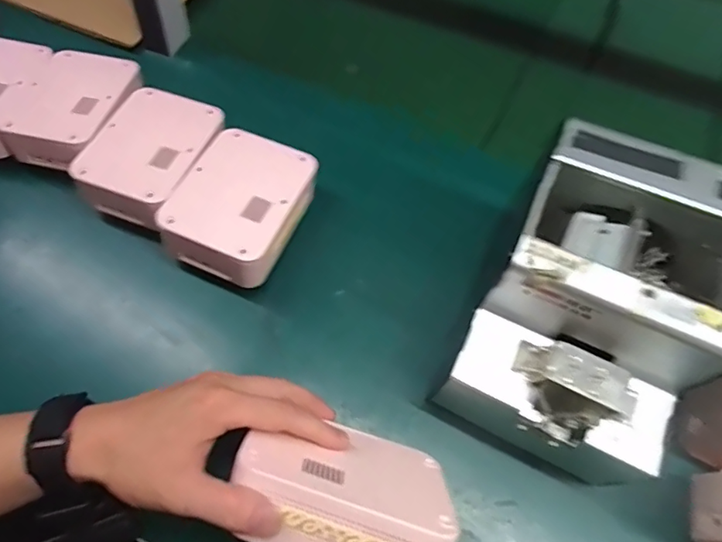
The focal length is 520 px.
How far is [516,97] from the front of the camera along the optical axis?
23.02 inches

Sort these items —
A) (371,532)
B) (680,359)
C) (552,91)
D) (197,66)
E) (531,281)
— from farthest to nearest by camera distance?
(552,91)
(197,66)
(680,359)
(531,281)
(371,532)

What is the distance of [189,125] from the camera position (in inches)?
17.94

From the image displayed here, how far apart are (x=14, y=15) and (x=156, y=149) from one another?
357mm

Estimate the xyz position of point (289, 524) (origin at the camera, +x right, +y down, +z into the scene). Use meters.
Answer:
(-0.041, 0.136, 0.288)

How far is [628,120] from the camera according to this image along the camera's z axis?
609mm

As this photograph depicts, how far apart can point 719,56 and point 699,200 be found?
60.2 cm

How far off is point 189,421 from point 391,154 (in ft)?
1.218

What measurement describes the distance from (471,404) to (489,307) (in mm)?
85

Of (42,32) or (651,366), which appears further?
(42,32)

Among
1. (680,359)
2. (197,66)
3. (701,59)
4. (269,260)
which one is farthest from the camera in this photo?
(701,59)

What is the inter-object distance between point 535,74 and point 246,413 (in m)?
0.489

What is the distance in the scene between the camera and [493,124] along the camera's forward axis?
0.580 meters

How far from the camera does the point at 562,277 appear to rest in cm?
31.5

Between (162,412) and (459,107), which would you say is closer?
(162,412)

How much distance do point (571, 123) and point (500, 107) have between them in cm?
23.3

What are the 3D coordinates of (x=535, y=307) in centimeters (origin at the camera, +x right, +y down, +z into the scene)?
(11.1, 2.2, 36.8)

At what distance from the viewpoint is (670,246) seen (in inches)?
14.94

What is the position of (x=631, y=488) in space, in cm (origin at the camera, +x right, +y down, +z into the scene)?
(18.4, 15.1, 41.2)

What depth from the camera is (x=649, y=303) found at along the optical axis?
31.4cm

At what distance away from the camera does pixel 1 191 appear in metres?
0.491

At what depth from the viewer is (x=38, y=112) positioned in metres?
0.435
